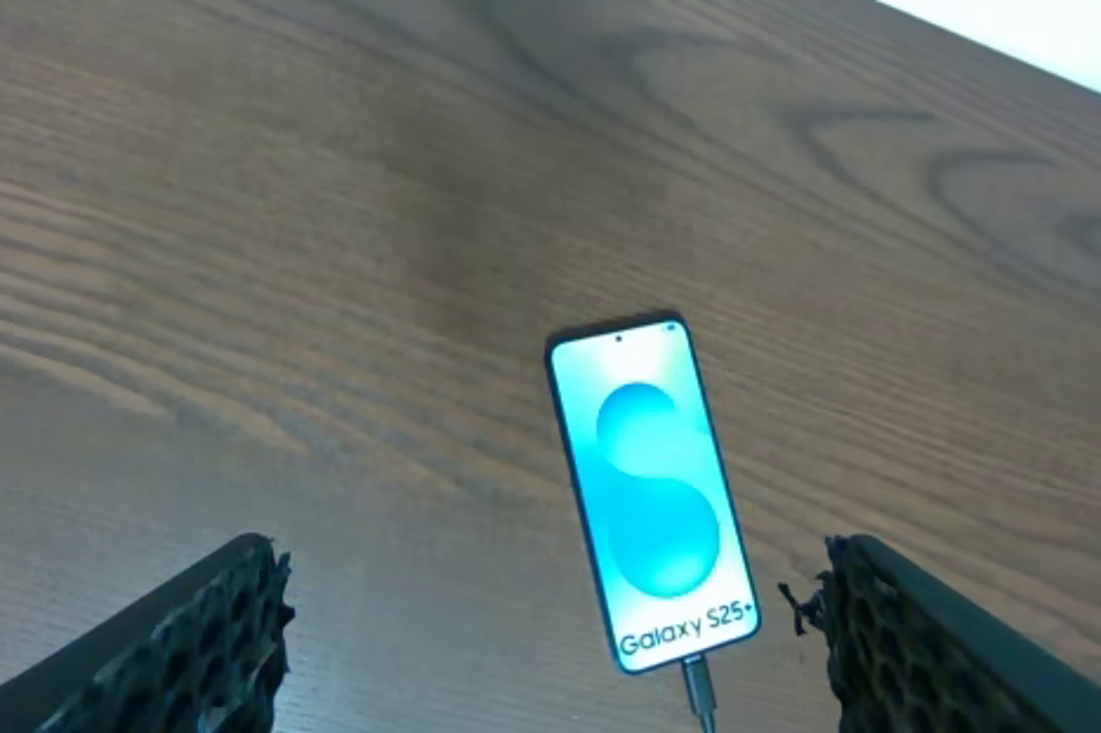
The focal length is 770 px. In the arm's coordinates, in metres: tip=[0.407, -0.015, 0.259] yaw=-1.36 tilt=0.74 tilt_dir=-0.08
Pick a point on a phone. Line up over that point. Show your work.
Phone: at (670, 564)
Where the gripper would land: (395, 525)
Gap right in the image ≈ 0.127 m
Gap up in the image ≈ -0.018 m
Image right, in the arm's axes = (cos(yaw), sin(yaw)) = (cos(-1.36), sin(-1.36)) = (0.209, -0.978)
Image up, in the arm's axes = (-sin(yaw), cos(yaw)) = (0.978, 0.209)
Move = gap right × image right + gap up × image up = 0.127 × (0.209, -0.978) + (-0.018) × (0.978, 0.209) = (0.009, -0.128) m
Goal = tip + move = (0.407, -0.015) + (0.009, -0.128) = (0.416, -0.143) m
Distance to move = √(0.009² + (-0.128)²) = 0.128 m
Lined up already (within 0.02 m)? 0.128 ≥ 0.02, so no
